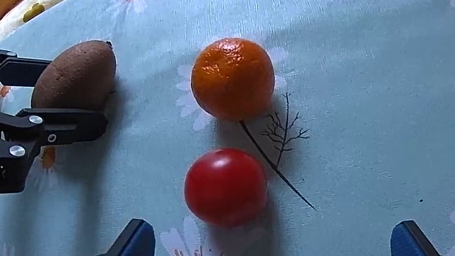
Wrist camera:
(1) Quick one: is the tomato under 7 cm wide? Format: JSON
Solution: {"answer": true}
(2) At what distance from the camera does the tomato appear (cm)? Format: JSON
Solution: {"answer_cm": 11.1}
